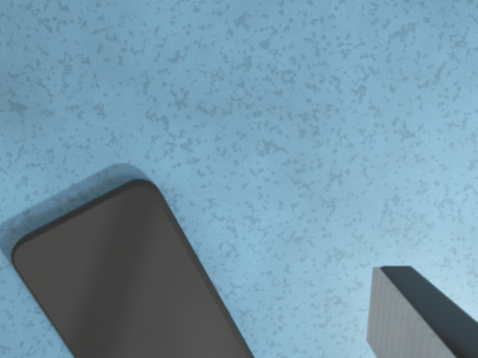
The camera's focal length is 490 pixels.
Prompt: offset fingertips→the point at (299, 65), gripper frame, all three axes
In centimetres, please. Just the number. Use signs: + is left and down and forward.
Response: (-5.6, -5.1, +10.4)

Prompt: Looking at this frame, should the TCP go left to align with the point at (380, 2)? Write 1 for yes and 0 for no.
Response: 0

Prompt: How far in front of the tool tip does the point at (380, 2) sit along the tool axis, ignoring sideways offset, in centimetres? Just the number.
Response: 10.5

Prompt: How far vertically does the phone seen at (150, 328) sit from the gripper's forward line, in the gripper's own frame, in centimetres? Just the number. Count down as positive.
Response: +6.5

